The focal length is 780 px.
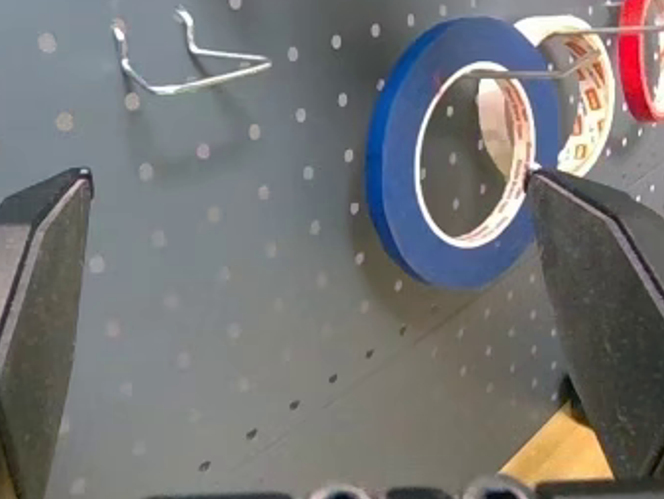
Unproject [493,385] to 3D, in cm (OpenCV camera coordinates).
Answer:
(9.5, 8.0, 47.8)

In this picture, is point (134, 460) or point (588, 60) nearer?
point (134, 460)

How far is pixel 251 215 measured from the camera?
0.301 m

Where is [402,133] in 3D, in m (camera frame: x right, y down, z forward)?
(0.030, -0.050, 0.334)

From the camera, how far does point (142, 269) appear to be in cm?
26.8

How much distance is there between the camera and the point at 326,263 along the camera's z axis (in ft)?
1.121

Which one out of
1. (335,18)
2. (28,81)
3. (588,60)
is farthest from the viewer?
(588,60)

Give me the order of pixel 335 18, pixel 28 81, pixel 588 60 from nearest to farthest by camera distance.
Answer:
pixel 28 81 < pixel 335 18 < pixel 588 60

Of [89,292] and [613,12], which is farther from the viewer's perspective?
[613,12]

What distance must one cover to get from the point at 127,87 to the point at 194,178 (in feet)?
0.143

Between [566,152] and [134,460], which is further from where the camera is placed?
[566,152]

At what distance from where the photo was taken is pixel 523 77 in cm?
38.0

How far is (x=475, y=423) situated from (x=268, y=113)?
25.6 centimetres

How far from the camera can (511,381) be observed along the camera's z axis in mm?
494

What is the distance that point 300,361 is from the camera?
1.126 feet

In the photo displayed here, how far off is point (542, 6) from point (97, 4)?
27.9cm

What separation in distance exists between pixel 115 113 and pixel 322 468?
20.1cm

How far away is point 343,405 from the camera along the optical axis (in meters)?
0.373

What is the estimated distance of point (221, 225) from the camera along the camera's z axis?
11.45 inches

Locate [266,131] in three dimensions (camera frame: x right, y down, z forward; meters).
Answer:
(-0.025, -0.046, 0.297)

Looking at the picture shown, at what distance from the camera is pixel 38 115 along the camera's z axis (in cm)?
22.6

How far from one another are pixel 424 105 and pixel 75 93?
15.9 cm

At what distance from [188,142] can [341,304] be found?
11.9 centimetres
